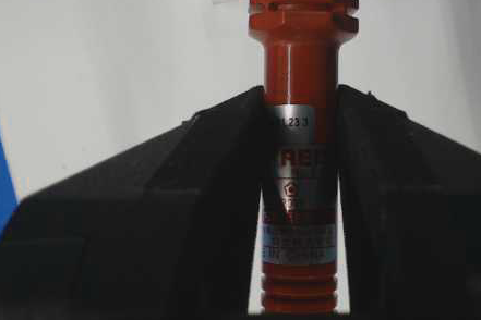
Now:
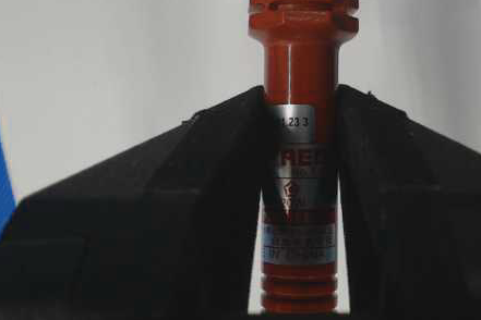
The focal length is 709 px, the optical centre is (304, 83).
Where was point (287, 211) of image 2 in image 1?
moved
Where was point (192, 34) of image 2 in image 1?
[168, 33]
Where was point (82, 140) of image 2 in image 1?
[72, 133]
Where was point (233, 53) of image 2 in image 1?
[206, 49]
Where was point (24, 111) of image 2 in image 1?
[20, 108]
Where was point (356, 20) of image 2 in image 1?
on the gripper
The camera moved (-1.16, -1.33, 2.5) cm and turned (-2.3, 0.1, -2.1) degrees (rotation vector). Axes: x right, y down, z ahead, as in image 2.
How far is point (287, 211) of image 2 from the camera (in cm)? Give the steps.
Same point in image 1: it moved, so can't triangulate
Depth ≈ 14.5 cm
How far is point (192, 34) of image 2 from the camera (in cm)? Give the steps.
Same point in image 1: (168, 33)
Lens distortion: small
Without the rotation = (168, 33) rotated by (2.3, -0.1, 2.1) degrees = (169, -1)
Parallax in y = -1 - 34 = -35 px
Pixels from centre = -1 - 83 = -84 px
Depth = (focal length · move down - pixels from centre · move ahead) / parallax = (709 · (-1.33) - (-84) · 2.5) / (-35) = (-942.97 - (-210)) / (-35) = -732.97 / (-35) = 20.9 cm
